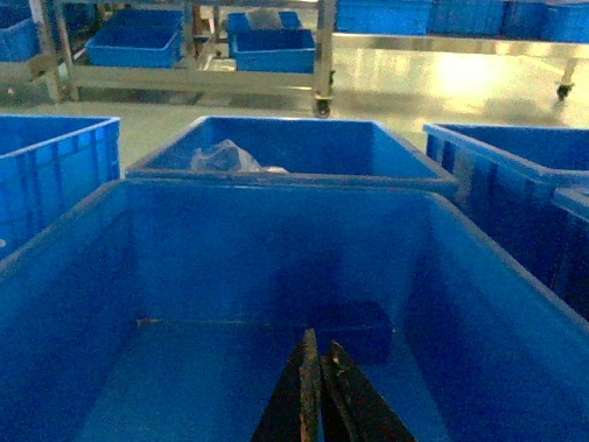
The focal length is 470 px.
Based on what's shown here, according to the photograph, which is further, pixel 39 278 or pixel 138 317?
pixel 138 317

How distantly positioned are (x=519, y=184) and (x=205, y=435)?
0.432 m

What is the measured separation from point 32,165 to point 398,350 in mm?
510

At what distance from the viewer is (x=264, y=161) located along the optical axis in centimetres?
93.1

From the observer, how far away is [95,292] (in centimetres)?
38.2

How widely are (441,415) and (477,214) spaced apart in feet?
1.199

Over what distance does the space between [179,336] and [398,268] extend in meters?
0.233

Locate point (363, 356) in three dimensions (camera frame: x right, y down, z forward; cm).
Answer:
(6.5, 12.8, 44.1)

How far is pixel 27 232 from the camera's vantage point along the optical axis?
0.606m

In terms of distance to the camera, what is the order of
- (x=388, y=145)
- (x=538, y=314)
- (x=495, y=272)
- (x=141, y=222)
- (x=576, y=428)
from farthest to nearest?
(x=388, y=145), (x=141, y=222), (x=495, y=272), (x=538, y=314), (x=576, y=428)

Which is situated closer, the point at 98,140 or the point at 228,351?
the point at 228,351

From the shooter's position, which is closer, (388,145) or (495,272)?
(495,272)

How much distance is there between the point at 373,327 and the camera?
1.417 feet

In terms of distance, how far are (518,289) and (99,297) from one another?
0.318 meters

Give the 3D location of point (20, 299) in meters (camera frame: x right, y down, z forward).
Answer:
(-0.162, 0.046, 0.270)

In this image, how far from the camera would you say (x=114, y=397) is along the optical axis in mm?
389

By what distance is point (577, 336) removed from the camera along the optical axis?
228 mm

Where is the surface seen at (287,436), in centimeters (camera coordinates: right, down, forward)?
(-0.1, 3.1, 6.6)

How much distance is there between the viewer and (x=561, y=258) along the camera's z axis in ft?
1.524

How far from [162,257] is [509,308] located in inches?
12.85

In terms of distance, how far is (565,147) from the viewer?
0.930m

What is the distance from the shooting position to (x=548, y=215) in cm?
49.0

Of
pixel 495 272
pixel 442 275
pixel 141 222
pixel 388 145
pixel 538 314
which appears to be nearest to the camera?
pixel 538 314
